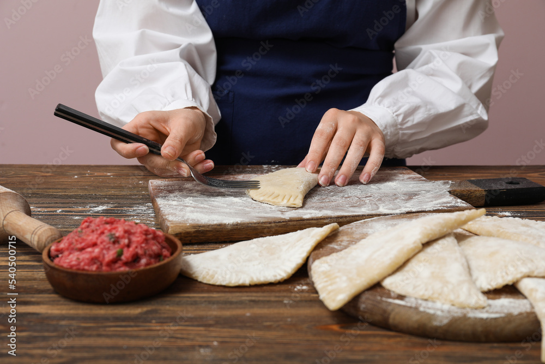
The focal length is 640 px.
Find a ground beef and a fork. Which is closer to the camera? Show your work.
Ground beef: at (109, 245), depth ≈ 46.0 cm
Fork: at (149, 143), depth ≈ 65.7 cm
Comparison: 46.0 < 65.7
Answer: ground beef
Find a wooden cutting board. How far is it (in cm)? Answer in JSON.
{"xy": [316, 208], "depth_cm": 62.9}
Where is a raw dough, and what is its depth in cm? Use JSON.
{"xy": [380, 256], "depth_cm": 46.9}
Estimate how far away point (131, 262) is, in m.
0.459
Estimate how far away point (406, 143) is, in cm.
81.9
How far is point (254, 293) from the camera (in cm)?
47.8
